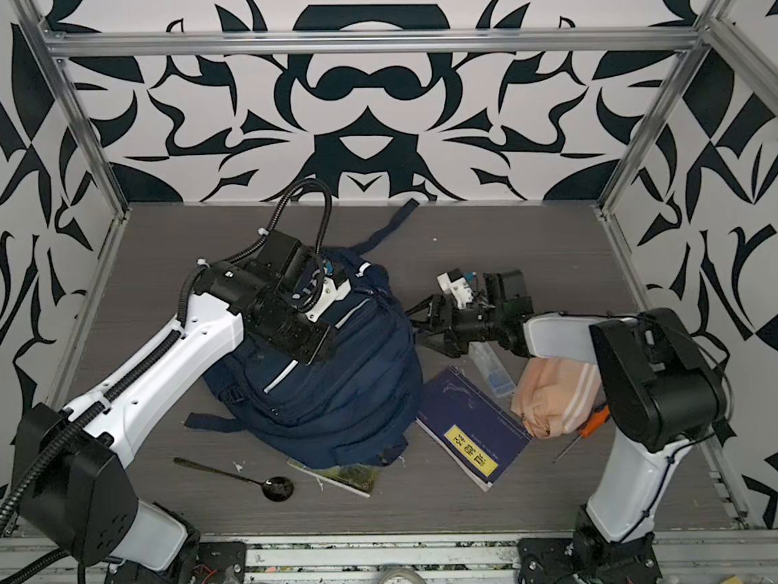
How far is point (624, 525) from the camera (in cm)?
62.1
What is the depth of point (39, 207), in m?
0.980
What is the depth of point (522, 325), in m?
0.749
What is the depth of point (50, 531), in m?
0.436
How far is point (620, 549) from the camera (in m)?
0.643
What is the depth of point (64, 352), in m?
1.053
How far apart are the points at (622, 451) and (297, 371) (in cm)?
44.9
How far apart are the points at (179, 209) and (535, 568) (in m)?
1.034
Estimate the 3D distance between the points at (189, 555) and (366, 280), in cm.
55.1
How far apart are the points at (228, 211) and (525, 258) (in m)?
0.697
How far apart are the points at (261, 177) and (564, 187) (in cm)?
73.5
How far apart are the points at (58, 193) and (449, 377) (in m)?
0.854
